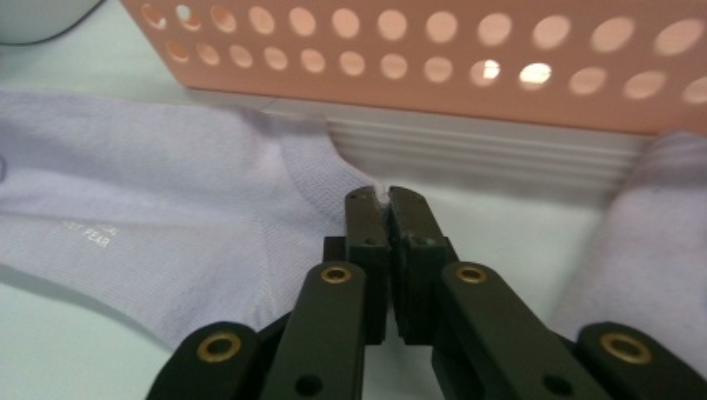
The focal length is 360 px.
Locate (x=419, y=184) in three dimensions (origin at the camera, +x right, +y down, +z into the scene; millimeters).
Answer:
(23, -5, 123)

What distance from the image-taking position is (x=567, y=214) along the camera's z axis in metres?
0.110

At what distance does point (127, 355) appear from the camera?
105 mm

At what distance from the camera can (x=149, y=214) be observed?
112mm

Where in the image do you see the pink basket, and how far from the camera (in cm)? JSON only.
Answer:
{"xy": [434, 57], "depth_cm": 11.6}

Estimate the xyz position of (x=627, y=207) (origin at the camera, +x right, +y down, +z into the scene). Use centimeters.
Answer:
(8.0, 0.2, 10.4)

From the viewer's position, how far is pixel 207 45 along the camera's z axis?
0.138 meters

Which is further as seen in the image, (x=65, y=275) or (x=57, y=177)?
(x=57, y=177)

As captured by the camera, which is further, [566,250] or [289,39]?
[289,39]

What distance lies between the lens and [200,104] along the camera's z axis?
0.528 feet

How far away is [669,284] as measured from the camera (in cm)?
7.8

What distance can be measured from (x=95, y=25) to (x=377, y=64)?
0.633 ft

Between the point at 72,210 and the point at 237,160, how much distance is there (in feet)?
0.202

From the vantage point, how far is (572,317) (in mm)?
79

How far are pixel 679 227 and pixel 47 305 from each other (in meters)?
0.180

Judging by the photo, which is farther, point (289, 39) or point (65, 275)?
point (289, 39)

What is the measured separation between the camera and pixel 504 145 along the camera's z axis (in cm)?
12.6

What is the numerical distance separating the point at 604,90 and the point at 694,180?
35mm
